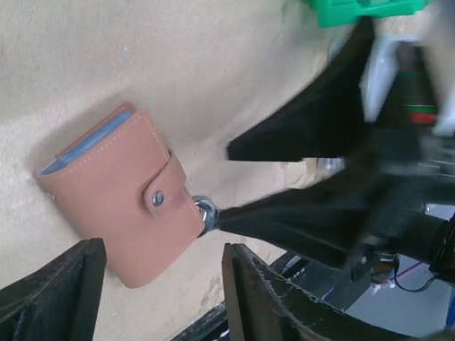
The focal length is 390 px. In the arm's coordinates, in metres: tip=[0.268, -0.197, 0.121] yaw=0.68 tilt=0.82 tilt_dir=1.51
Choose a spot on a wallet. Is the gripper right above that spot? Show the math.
Wallet: at (112, 179)
Spot straight below the gripper: (75, 192)
Gap right in the picture ≈ 0.022 m
Gap up in the picture ≈ 0.005 m
Picture right, in the arm's axes = (cos(yaw), sin(yaw)) = (cos(0.68), sin(0.68)) = (0.778, 0.629)
Picture up, in the arm's axes = (-sin(yaw), cos(yaw)) = (-0.629, 0.778)
Move = gap right × picture right + gap up × picture up = 0.022 × (0.778, 0.629) + 0.005 × (-0.629, 0.778) = (0.014, 0.018) m
New position = tip + move = (0.268, -0.197) + (0.014, 0.018) = (0.282, -0.179) m
Distance to move = √(0.014² + 0.018²) = 0.023 m
Lined up (within 0.02 m)? 0.023 ≥ 0.02, so no
